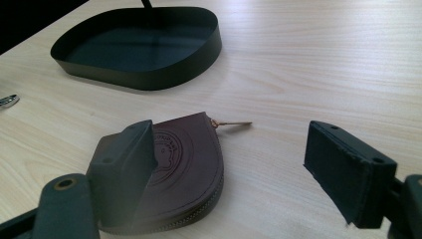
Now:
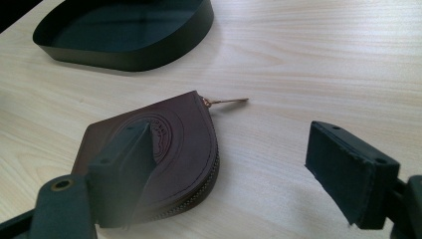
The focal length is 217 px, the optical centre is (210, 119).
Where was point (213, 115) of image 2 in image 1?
[219, 135]
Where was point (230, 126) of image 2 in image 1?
[234, 147]
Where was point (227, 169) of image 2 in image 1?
[230, 187]
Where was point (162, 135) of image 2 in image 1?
[173, 151]
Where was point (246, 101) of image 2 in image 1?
[250, 124]
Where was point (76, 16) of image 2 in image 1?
[91, 35]
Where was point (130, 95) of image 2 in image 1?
[141, 111]
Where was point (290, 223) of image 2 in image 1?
out of view
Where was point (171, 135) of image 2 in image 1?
[181, 151]
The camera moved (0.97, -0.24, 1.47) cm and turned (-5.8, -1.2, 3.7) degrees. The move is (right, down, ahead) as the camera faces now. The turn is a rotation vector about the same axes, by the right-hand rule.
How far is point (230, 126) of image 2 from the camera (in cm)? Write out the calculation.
Match in image 1: (234, 147)
Lens distortion: small
Without the rotation = (234, 147) rotated by (5.8, 1.2, -3.7) degrees = (239, 123)
Shift in x = 239 - 230 = 9 px, too small to triangulate
Depth ≈ 17.3 cm
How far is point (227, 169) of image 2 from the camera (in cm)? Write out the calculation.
Match in image 1: (230, 187)
Lens distortion: small
Without the rotation = (230, 187) rotated by (5.8, 1.2, -3.7) degrees = (238, 162)
Shift in x = 238 - 227 = 11 px
Pixels from centre = 238 - 210 = 28 px
Depth = (focal length · move right - pixels from centre · move ahead) / shift = (217 · 0.97 - 28 · 1.47) / 11 = (210.49 - 41.16) / 11 = 169.33 / 11 = 15.4 cm
